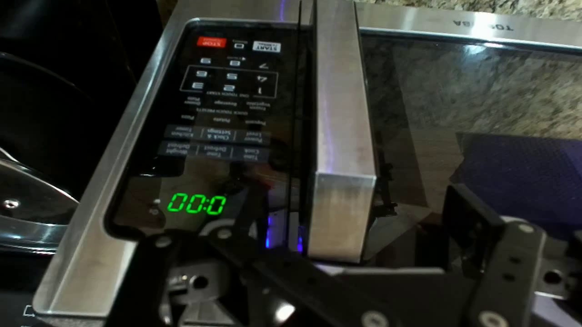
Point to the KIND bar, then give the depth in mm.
I can't answer that: there isn't a KIND bar in the photo.

Locate a thick upright steel handle and estimate the distance from the camera (mm).
<343, 104>, 151 millimeters

